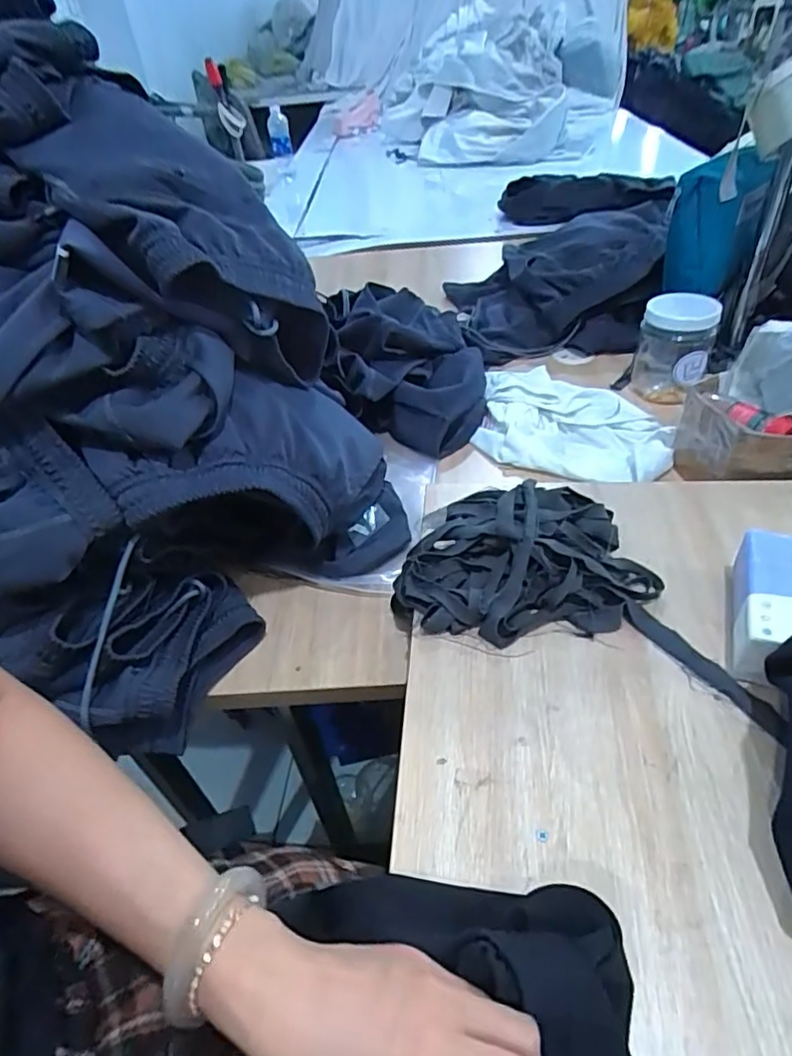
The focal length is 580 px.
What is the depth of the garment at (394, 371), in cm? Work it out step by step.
Edges: (405, 288), (405, 446)
Real size ≈ 22.7 cm
Size in pixels = 446 − 288 = 158 px
Distance = focal length × real size ÷ size in pixels = 580 × 22.7 ÷ 158 = 83.3 cm
